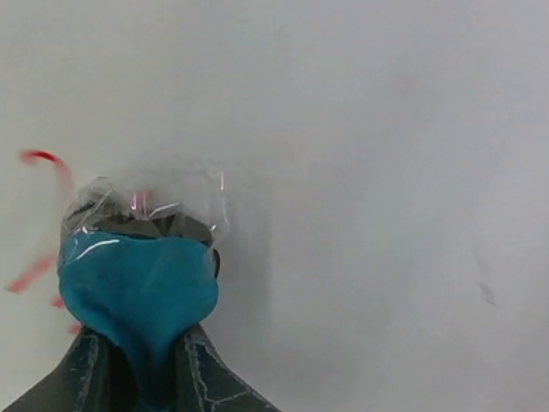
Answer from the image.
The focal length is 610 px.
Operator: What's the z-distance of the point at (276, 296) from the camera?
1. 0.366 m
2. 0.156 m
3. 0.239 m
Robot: 2.
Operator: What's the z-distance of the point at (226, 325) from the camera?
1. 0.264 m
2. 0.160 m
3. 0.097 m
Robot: 2.
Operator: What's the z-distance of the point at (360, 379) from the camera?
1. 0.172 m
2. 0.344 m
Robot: 1.
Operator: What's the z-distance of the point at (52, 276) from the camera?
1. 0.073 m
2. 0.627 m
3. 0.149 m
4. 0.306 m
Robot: 3.
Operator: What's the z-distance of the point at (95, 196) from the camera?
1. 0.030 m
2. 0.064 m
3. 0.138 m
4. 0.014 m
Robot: 3.
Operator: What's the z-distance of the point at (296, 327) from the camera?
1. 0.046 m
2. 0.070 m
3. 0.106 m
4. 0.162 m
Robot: 4.
